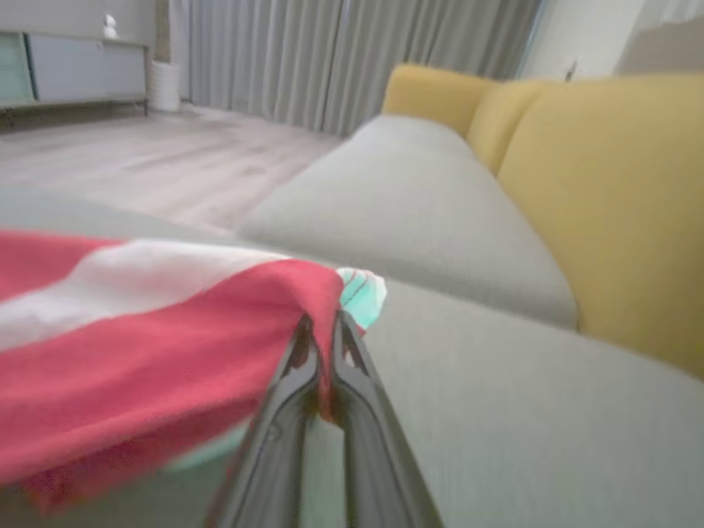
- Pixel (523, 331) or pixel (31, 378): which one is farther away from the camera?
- Pixel (523, 331) is deeper.
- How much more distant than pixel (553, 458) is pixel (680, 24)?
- 91.1 centimetres.
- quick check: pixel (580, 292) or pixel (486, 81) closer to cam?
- pixel (580, 292)
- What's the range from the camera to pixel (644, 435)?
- The depth is 25.8 centimetres.
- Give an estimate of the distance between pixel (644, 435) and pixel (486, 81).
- I'd say 272.7 centimetres.
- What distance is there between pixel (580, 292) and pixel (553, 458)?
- Roughly 46.6 centimetres.
